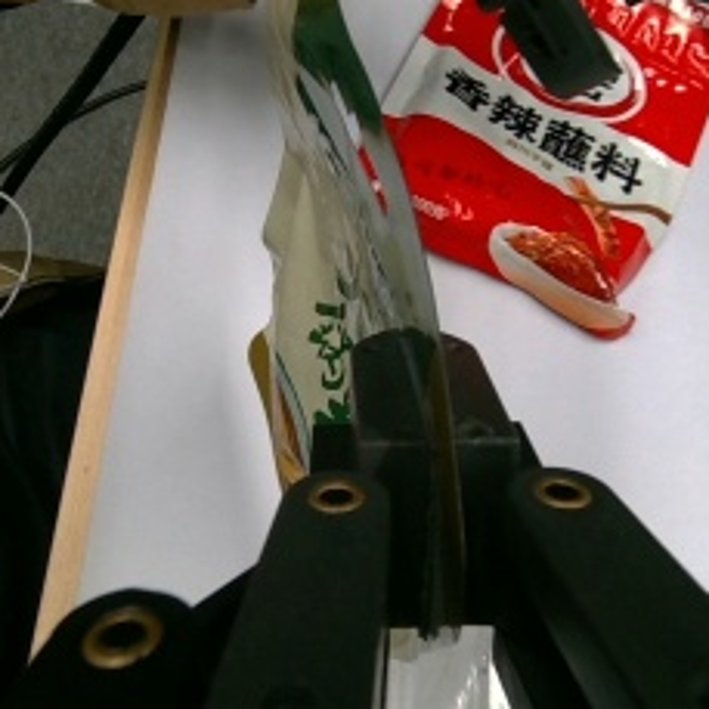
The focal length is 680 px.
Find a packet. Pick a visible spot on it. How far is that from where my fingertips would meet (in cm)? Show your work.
Where the fingertips would meet: pixel (405, 376), depth ≈ 11.2 cm
Packet: pixel (546, 174), depth ≈ 32.3 cm
Forward = object depth − fingertip depth = 32.3 − 11.2 = 21.1 cm
Right of the fingertips ≈ 8.5 cm
Down from the fingertips ≈ -8.5 cm
Distance = √(forward² + right² + down²) = √(21.1² + 8.5² + (-8.5)²) = 24.3 cm
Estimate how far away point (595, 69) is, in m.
0.22
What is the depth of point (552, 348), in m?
0.30
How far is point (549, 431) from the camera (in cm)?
28.8
